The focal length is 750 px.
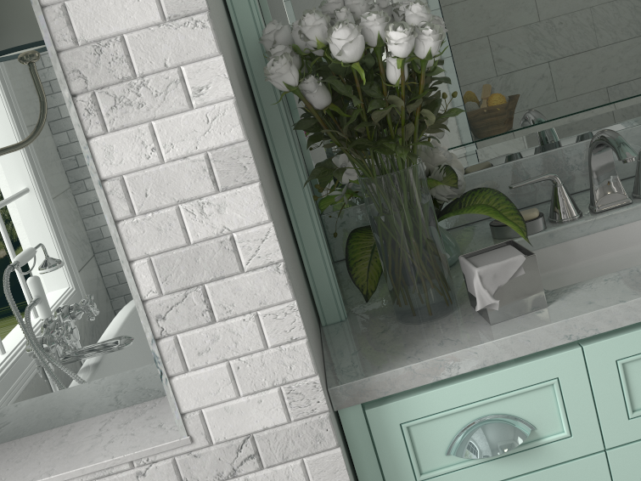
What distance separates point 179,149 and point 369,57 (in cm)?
41

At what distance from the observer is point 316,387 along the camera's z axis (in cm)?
126

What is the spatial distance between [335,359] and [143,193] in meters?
0.51

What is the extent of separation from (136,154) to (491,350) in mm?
688

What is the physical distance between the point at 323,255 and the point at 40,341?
562 mm

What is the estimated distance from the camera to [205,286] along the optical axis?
1.21m

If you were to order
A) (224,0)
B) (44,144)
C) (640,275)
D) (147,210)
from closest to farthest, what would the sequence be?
(147,210) < (44,144) < (640,275) < (224,0)

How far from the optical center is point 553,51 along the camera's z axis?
191 centimetres

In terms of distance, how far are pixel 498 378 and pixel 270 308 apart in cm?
44

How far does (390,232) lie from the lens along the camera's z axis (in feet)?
4.70

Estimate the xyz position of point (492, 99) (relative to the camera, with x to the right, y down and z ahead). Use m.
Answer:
(0.45, -0.37, 1.94)

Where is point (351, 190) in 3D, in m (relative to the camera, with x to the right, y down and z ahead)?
(0.07, -0.11, 1.73)

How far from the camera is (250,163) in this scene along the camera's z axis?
45.5 inches

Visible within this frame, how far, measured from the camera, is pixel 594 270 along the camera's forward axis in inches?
69.5

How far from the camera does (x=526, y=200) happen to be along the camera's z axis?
2.00 metres

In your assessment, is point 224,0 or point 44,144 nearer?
point 44,144

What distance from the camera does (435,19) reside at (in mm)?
1410

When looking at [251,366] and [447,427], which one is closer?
[251,366]

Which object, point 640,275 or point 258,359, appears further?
point 640,275

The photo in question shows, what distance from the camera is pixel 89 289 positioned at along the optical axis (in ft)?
4.55

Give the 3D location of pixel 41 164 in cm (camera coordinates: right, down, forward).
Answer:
(-49, -13, 132)

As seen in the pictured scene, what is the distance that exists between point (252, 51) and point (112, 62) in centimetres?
41

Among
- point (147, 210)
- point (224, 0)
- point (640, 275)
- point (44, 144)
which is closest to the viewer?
point (147, 210)
